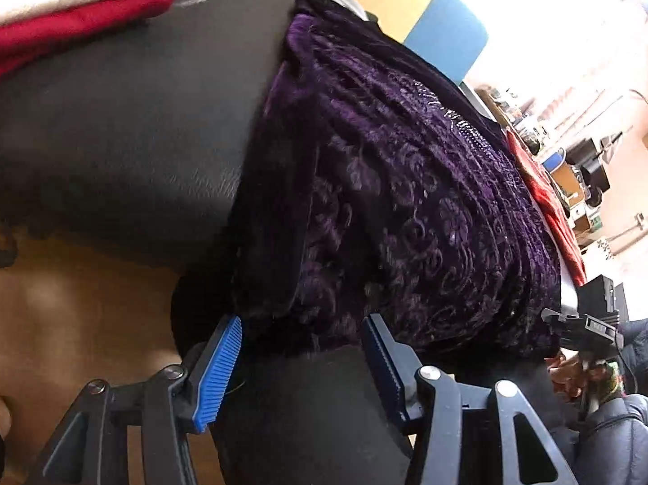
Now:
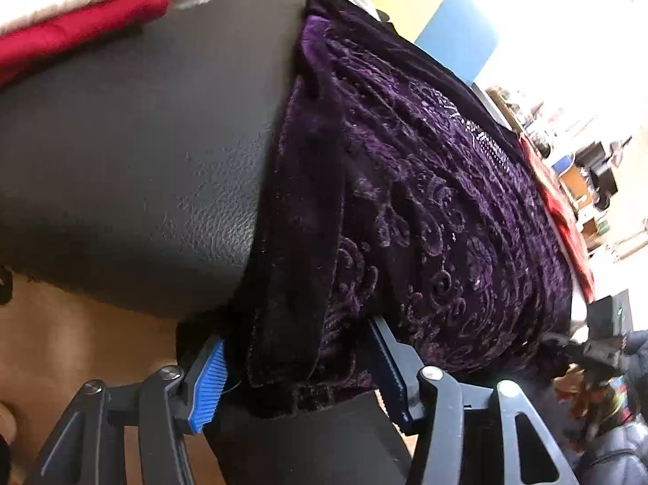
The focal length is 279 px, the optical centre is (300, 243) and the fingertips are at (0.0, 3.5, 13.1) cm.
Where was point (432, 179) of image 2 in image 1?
[404, 145]
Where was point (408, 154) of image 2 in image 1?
[381, 124]
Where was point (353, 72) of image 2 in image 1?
[334, 60]
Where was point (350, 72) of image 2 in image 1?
[331, 60]
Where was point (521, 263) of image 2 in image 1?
[500, 230]
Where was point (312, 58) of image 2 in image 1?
[296, 47]
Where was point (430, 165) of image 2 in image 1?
[402, 135]
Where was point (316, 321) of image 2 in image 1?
[295, 249]
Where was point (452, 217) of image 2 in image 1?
[423, 178]
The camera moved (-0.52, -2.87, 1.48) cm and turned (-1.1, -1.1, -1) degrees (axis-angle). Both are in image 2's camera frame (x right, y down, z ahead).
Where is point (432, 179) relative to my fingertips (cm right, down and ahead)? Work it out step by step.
In image 1: (404, 145)
Lens distortion: too large to triangulate
Estimated depth ≈ 14.6 cm
Right of the camera ≈ 7.7 cm
Down from the camera ≈ -3.7 cm
From the fingertips = (right, down, depth) − fingertips = (7.7, -3.7, 14.6) − (0.0, 3.5, 13.1) = (7.7, -7.2, 1.5) cm
Between the fingers? no
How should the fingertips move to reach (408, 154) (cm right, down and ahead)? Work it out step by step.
In image 1: (381, 124)
Lens distortion: too large to triangulate
Estimated depth ≈ 14.6 cm
Right of the camera ≈ 6.2 cm
Down from the camera ≈ -5.1 cm
From the fingertips = (right, down, depth) − fingertips = (6.2, -5.1, 14.6) − (0.0, 3.5, 13.1) = (6.2, -8.6, 1.5) cm
Between the fingers? no
